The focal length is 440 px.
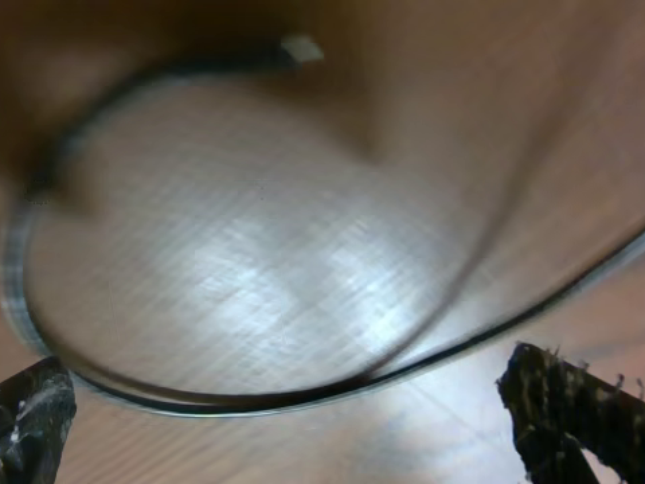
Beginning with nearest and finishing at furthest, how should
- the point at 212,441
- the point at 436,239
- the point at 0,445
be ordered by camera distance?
the point at 0,445, the point at 436,239, the point at 212,441

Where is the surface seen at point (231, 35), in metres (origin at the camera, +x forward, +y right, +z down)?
(0.105, -0.023, -0.051)

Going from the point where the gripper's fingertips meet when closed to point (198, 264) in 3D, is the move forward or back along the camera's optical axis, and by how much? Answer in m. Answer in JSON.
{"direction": "forward", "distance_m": 0.038}

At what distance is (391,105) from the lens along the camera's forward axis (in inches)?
4.80

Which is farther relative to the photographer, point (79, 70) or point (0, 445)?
point (79, 70)

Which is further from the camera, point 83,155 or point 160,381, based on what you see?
point 160,381

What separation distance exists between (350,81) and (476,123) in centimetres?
4.0

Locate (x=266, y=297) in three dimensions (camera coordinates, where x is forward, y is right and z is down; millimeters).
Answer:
(143, -19, 18)

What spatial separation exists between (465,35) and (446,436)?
0.520 ft

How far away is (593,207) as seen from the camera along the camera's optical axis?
15.2cm

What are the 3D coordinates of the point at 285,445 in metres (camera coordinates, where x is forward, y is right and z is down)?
(0.178, -0.016, 0.084)

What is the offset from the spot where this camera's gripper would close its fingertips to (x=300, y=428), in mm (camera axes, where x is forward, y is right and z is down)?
(80, 1, 40)

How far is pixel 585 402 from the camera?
77 mm

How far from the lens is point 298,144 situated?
12.1cm

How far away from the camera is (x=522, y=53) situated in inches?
4.84

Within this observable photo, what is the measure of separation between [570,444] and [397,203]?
0.247 ft

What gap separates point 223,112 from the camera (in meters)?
0.11

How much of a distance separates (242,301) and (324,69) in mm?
75

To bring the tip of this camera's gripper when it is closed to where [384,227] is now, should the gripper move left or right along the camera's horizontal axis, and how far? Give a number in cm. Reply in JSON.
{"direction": "right", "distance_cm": 2.9}

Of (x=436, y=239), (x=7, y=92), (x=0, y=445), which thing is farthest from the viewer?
(x=436, y=239)

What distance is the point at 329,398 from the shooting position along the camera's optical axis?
0.558ft

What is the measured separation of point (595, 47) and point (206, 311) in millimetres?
137

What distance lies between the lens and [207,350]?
148 mm

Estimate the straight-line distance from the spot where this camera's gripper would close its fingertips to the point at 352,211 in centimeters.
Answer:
6.2

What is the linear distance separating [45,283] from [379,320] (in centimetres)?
11.0

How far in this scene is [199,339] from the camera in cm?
14.5
